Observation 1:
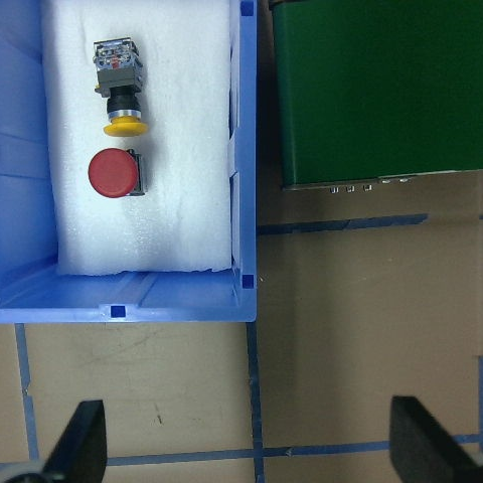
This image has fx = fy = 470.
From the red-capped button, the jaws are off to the right as seen in the photo.
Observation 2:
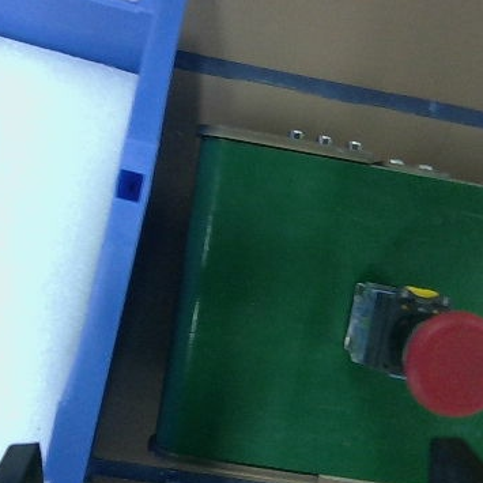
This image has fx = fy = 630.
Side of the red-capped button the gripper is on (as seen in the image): left
